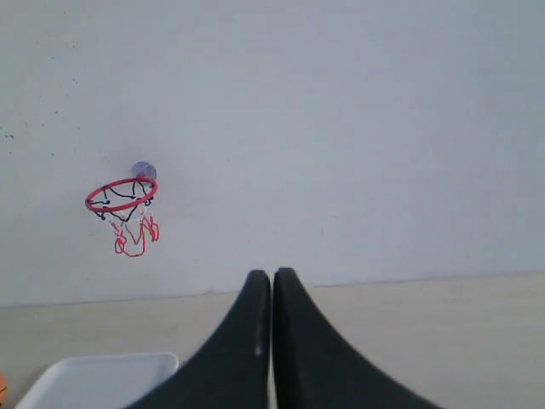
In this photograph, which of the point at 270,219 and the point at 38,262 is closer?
the point at 270,219

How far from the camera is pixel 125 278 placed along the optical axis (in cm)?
75.0

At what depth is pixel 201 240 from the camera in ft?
2.342

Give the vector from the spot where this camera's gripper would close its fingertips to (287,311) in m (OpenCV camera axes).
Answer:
(0.004, -0.005, -0.029)

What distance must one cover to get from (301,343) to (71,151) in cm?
70.0

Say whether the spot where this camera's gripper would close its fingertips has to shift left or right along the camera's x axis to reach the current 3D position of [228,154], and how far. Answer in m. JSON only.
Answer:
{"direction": "left", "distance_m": 0.067}

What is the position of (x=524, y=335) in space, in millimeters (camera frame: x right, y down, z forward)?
(327, 190, 547)

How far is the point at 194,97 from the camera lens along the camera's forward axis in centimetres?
63.8

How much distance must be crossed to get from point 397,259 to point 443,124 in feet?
0.746

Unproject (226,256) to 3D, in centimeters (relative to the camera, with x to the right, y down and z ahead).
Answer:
(-7.8, 11.9, 72.0)

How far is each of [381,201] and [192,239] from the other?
1.042 ft

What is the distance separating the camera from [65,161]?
695 millimetres

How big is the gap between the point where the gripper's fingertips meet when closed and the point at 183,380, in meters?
0.056

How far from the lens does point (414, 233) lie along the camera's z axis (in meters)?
0.674

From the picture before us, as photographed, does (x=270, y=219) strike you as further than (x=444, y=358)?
Yes

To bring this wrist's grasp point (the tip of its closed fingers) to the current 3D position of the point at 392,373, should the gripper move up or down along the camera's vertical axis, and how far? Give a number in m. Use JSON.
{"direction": "down", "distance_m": 0.193}

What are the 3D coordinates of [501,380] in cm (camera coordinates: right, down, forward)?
(26.3, 21.9, 48.2)

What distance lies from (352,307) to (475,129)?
32.2cm

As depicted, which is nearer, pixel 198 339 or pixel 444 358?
pixel 444 358

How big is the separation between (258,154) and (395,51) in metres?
0.247

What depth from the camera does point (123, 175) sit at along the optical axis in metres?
0.691

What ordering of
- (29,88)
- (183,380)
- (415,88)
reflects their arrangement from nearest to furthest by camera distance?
(183,380) < (415,88) < (29,88)

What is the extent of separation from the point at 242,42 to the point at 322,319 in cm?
56.9

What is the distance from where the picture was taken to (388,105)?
24.14 inches

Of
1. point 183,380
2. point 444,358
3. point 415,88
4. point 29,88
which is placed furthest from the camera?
point 29,88

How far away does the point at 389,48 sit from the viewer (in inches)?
23.14

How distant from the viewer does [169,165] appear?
67.8 cm
